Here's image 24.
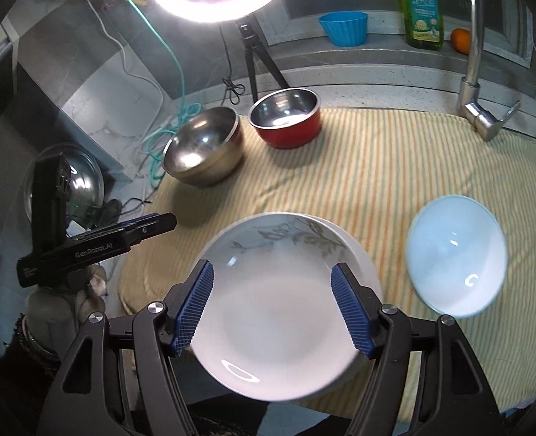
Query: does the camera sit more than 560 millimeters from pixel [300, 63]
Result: no
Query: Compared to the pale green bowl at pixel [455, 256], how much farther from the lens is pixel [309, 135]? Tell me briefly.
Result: Close to 136 millimeters.
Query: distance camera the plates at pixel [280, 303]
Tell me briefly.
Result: Around 217 millimeters.
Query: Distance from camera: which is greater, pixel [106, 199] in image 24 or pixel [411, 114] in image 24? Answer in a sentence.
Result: Pixel [106, 199] in image 24 is further.
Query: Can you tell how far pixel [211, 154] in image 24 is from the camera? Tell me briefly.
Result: Approximately 269 millimeters.
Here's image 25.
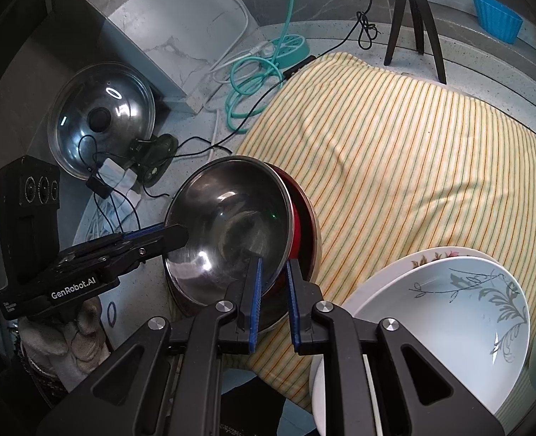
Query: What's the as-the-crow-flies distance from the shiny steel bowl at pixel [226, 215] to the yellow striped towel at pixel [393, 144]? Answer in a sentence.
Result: It comes to 185 millimeters.
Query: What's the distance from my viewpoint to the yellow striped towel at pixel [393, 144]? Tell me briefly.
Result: About 196 millimeters from the camera.
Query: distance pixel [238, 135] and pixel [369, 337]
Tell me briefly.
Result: About 349 millimeters.
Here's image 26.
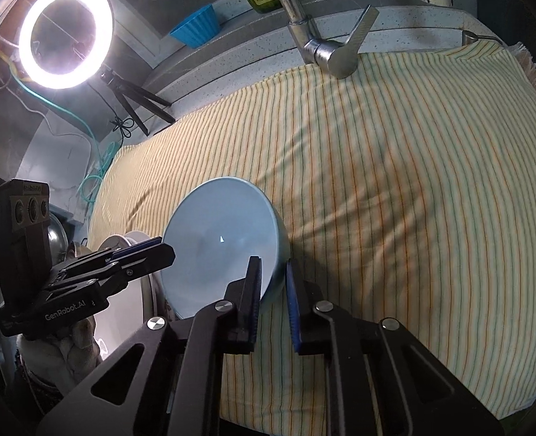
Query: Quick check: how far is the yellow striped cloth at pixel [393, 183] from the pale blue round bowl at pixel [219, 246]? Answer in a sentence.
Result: They're about 151 millimeters apart.
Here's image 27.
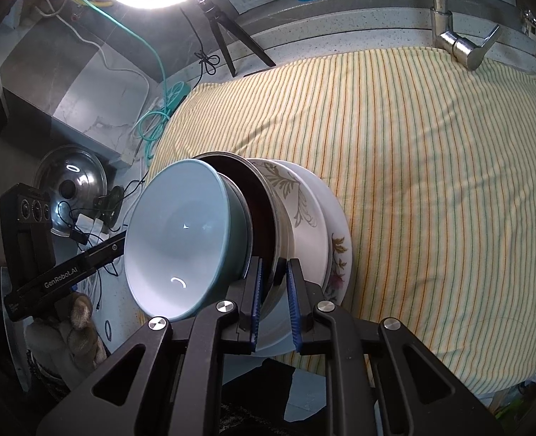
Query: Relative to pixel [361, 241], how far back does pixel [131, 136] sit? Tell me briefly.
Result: 366 millimeters, approximately.
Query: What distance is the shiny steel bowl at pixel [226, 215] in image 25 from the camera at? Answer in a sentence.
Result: It's 185 millimeters away.
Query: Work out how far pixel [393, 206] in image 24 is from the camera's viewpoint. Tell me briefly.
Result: Estimated at 221 millimeters.
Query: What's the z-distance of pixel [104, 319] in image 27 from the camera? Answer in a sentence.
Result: I'd estimate 445 millimeters.
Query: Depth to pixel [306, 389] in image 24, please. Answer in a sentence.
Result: It's 137 millimeters away.
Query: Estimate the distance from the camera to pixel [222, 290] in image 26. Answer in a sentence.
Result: Its depth is about 159 millimeters.
